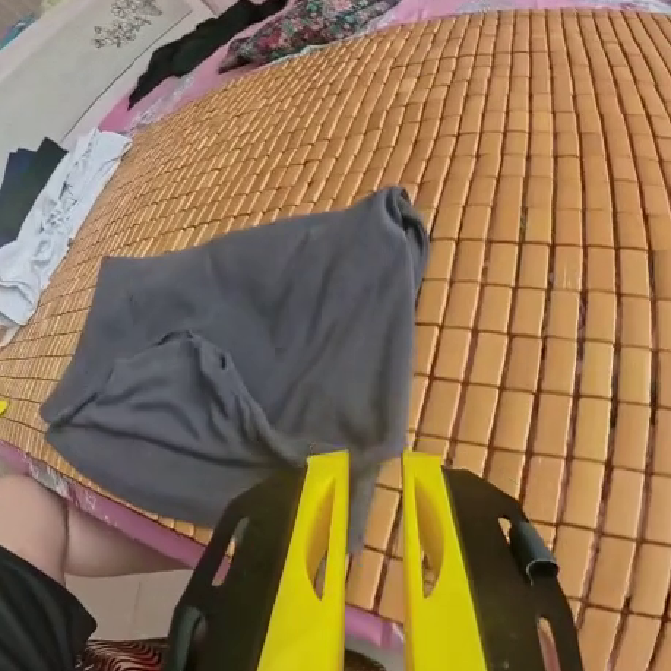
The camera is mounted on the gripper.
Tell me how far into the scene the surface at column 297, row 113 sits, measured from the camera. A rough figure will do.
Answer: 0.59 m.
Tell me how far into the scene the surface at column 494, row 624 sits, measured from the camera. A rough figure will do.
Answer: 0.06 m.
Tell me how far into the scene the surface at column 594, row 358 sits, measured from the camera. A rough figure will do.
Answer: 0.23 m.
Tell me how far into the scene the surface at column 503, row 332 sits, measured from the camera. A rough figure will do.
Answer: 0.27 m.
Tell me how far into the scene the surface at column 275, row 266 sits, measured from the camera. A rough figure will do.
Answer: 0.37 m.
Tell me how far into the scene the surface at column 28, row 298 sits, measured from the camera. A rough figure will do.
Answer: 0.76 m.
